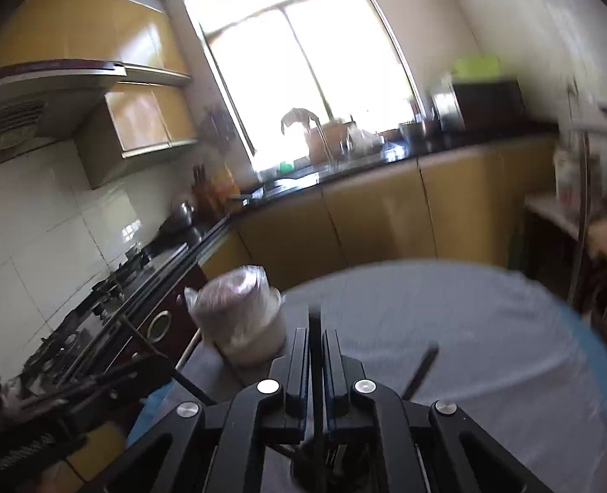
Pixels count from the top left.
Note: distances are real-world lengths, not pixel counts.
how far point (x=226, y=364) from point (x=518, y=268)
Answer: 1357 mm
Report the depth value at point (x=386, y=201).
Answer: 1046 mm
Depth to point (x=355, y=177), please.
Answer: 1030 mm
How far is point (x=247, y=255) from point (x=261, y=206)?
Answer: 244 mm
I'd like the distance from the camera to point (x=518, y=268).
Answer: 990 mm
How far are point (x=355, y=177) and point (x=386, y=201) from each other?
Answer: 161 mm
